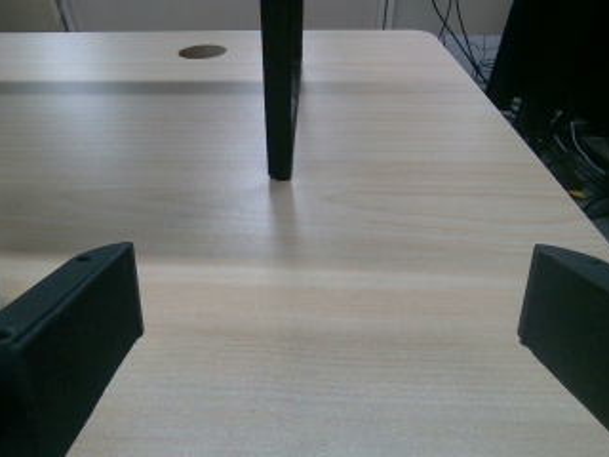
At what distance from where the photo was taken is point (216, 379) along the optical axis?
0.561 ft

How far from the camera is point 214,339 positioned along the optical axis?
18.6 centimetres

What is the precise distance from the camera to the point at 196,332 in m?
0.189

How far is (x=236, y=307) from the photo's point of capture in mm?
200

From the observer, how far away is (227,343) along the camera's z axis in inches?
7.27
